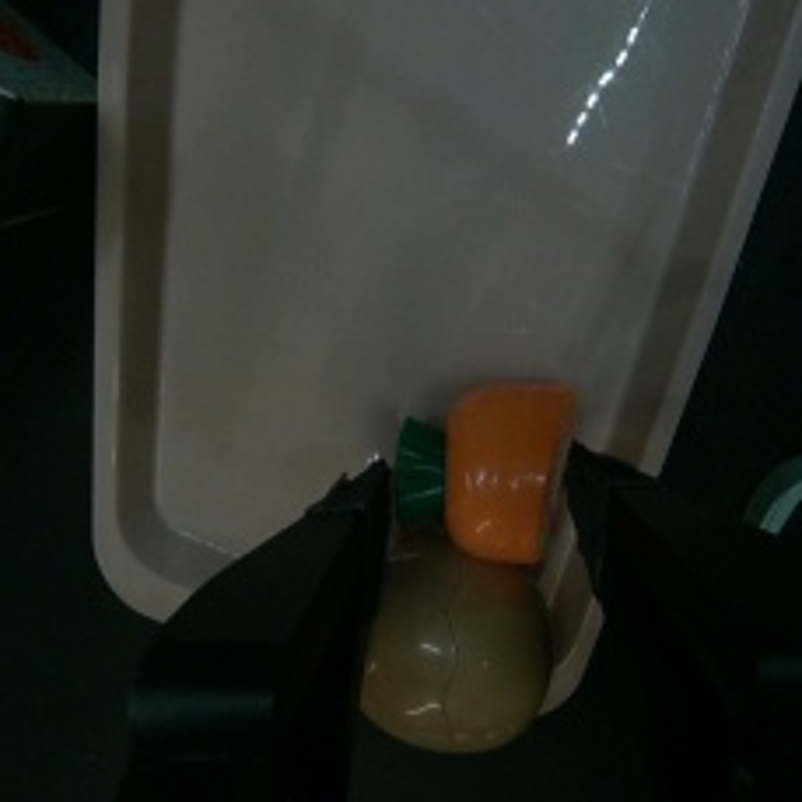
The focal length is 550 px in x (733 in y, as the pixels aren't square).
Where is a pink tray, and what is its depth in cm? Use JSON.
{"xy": [386, 215], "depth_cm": 14.5}
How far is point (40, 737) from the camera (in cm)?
19.8
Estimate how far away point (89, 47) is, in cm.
13.6
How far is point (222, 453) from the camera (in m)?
0.163
